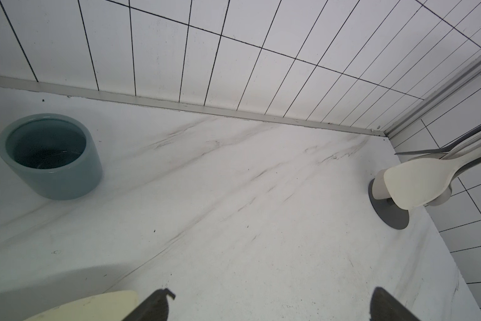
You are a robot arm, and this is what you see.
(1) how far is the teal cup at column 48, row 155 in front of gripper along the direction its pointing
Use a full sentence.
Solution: Looking down the gripper's axis, the fingertips are behind the teal cup at column 48, row 155 by 19.6 cm.
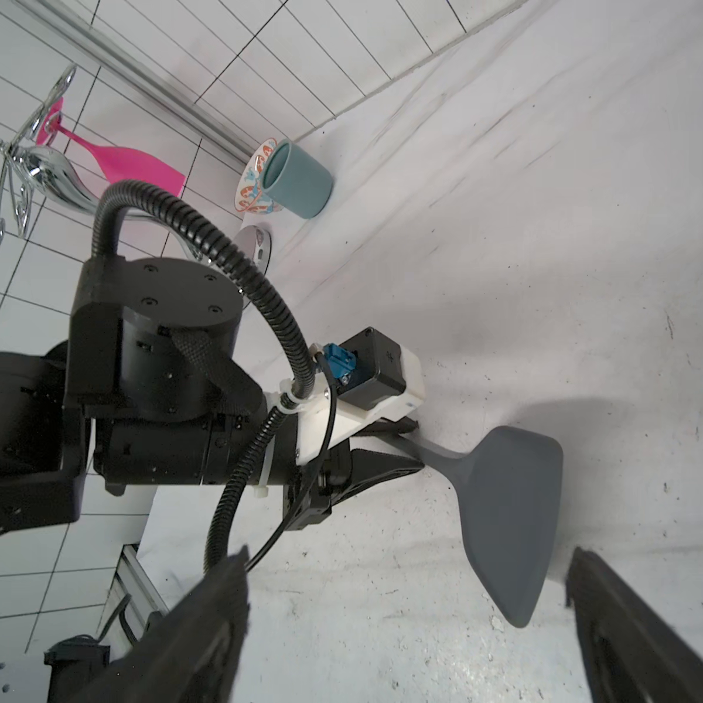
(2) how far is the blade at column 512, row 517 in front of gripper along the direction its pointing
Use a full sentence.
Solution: Looking down the gripper's axis, the fingertips are behind the blade at column 512, row 517 by 10.8 cm.
